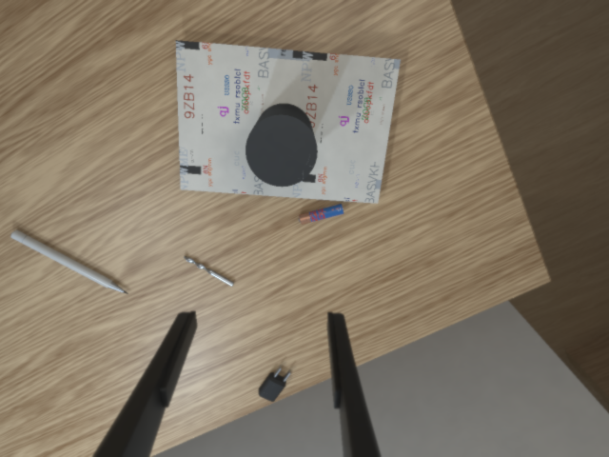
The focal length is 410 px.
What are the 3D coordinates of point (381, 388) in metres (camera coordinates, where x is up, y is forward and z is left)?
(-0.290, 0.747, -0.139)

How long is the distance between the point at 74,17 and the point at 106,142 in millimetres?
105

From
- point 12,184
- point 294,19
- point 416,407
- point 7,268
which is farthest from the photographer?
point 416,407

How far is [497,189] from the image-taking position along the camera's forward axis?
41.2 centimetres

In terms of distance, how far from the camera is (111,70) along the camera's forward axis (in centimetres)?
36.3

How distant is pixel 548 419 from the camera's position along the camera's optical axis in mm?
558

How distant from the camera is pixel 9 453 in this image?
53.2 centimetres

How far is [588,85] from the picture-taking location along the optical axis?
1282 millimetres

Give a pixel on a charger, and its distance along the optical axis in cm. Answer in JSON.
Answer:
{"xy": [273, 385], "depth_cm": 48.0}

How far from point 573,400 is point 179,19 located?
0.660 meters

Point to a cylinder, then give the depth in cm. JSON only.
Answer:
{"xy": [282, 146], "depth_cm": 29.5}

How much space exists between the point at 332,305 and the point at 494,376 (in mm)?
364

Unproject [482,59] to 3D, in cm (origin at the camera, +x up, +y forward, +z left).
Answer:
(50.8, 124.7, -53.7)

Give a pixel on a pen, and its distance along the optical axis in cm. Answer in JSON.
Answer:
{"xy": [65, 260], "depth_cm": 42.2}

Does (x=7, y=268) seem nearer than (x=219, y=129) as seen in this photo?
No

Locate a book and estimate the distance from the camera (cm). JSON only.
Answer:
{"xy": [300, 80], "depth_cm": 35.8}

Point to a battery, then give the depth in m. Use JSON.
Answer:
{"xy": [321, 214], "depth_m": 0.407}

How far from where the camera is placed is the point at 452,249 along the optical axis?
436 millimetres

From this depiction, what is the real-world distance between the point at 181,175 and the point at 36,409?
1.201 feet

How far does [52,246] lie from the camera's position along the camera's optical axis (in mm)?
424

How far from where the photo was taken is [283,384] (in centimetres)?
48.2
